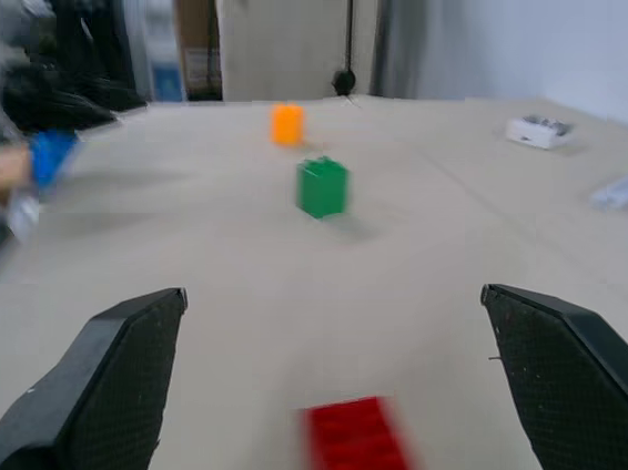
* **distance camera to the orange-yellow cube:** 53.3 centimetres.
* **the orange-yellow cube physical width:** 3.8 centimetres.
